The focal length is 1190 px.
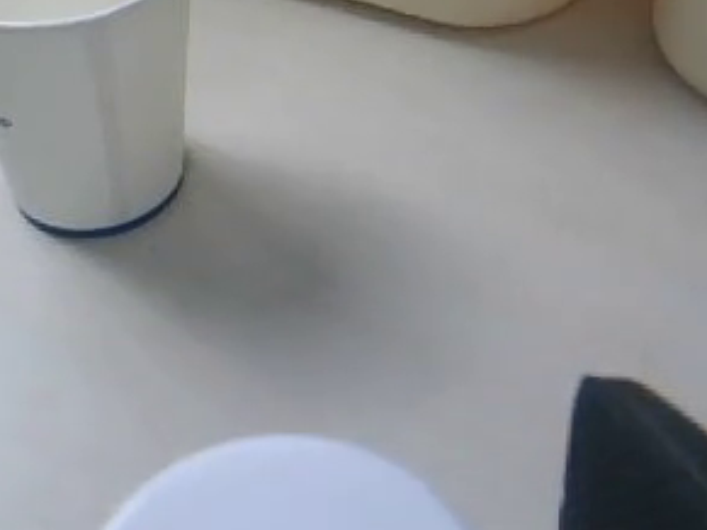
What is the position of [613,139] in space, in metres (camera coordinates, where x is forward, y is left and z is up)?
(0.372, -0.079, 0.039)

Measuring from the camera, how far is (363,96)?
1.270 feet

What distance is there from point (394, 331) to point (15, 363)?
0.10m

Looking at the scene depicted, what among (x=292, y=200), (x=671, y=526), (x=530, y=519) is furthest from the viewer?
(x=292, y=200)

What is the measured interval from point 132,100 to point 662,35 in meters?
0.18

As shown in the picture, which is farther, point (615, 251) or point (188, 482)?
point (615, 251)

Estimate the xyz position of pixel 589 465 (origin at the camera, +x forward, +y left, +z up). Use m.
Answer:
(0.118, -0.022, -0.018)

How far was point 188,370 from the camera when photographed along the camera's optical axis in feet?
1.02

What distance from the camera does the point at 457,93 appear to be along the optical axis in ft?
1.27

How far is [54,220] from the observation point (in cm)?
34.0

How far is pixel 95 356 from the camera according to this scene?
31.6 centimetres

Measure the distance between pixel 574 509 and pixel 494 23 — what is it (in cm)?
30.1

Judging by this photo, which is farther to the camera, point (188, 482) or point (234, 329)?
point (234, 329)

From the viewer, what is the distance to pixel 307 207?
1.156 ft

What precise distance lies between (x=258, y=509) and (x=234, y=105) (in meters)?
0.28

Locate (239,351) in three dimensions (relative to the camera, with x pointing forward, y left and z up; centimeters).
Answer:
(31.7, 3.0, -2.3)

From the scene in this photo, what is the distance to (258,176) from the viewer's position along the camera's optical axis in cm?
36.2

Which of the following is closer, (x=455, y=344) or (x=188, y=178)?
(x=455, y=344)

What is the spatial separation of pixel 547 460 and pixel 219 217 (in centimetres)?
11.7

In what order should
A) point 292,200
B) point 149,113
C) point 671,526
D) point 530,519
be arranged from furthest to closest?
point 292,200 > point 149,113 > point 530,519 > point 671,526

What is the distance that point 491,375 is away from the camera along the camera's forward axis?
0.31 metres

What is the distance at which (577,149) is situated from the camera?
37.0 cm
